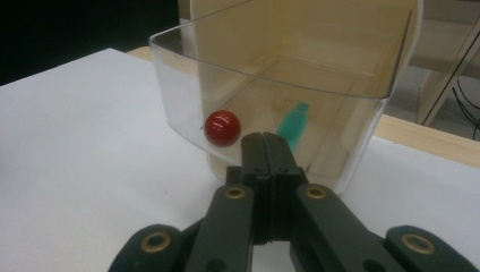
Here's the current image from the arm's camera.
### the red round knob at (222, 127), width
About 14 mm across.

